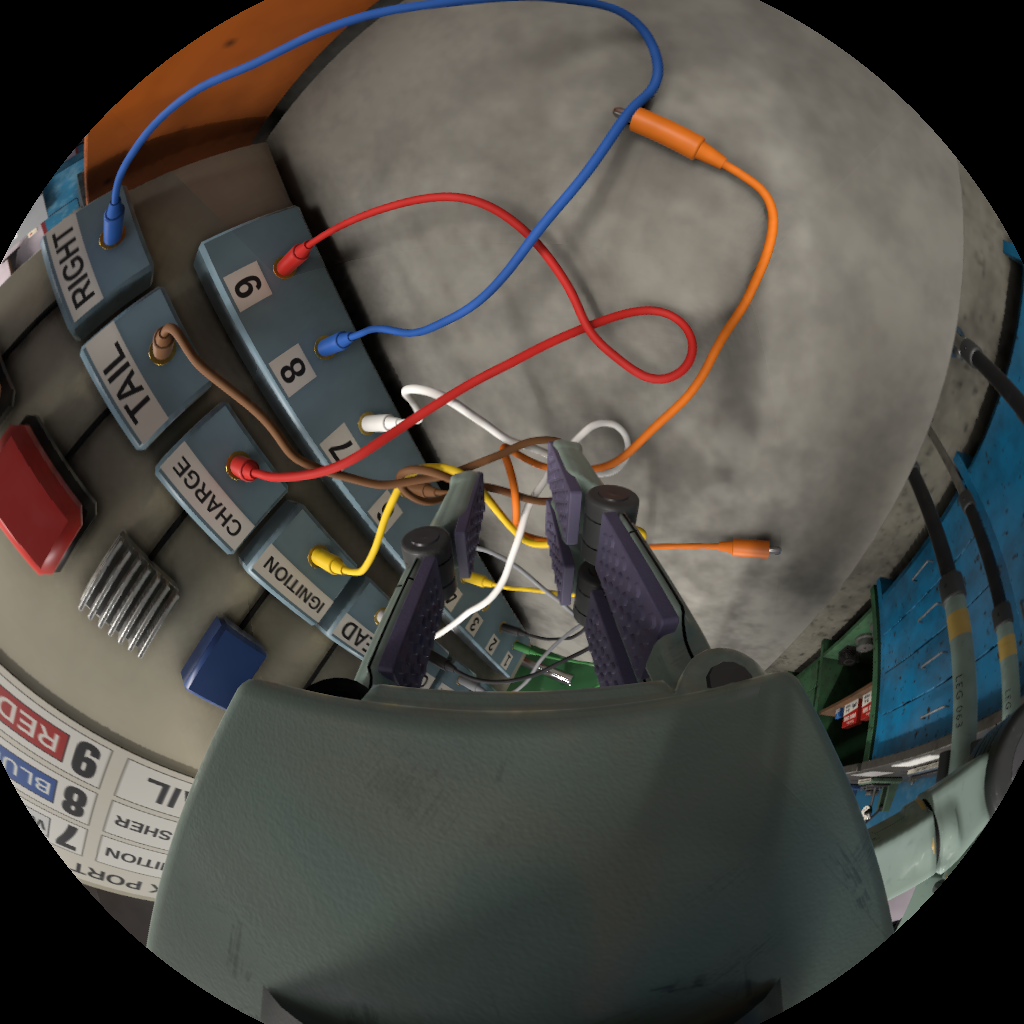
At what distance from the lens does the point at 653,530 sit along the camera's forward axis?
9.24 inches

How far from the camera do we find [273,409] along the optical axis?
0.602 feet

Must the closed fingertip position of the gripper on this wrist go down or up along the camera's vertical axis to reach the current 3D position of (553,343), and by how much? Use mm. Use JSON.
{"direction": "up", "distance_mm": 70}

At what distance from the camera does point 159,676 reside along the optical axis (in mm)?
122

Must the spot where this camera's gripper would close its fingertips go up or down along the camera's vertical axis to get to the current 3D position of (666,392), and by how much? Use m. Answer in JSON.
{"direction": "up", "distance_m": 0.060}

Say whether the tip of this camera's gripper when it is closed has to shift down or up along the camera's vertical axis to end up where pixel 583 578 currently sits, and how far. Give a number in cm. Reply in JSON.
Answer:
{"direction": "down", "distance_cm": 2.0}

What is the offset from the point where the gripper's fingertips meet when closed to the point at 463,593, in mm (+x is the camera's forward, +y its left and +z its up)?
(227, 53, -88)

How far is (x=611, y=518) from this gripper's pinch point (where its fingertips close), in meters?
0.055

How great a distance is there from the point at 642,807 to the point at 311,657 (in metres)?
0.296

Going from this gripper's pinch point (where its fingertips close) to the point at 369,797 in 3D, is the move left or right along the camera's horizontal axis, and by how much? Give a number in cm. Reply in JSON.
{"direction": "left", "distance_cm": 1.6}

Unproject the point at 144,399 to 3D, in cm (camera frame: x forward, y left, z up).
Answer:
(9.4, 18.6, 5.7)

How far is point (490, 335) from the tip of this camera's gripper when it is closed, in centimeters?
11.4

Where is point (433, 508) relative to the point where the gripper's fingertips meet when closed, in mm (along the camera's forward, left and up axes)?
(170, 71, 3)

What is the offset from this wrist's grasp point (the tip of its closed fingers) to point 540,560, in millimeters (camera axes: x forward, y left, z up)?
(218, -28, -50)

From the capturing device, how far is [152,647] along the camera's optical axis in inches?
4.76

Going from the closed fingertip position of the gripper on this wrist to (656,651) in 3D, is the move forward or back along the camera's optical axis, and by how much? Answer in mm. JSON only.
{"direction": "back", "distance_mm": 78}

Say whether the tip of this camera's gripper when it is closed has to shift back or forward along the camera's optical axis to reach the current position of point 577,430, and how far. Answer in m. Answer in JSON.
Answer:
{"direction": "forward", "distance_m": 0.073}

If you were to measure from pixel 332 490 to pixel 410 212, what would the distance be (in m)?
0.196

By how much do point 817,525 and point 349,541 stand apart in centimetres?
34.2

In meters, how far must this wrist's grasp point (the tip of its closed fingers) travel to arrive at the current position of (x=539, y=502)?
0.050
